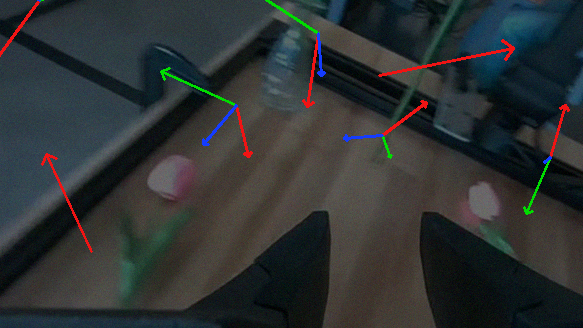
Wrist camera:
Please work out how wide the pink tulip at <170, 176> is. 41 millimetres
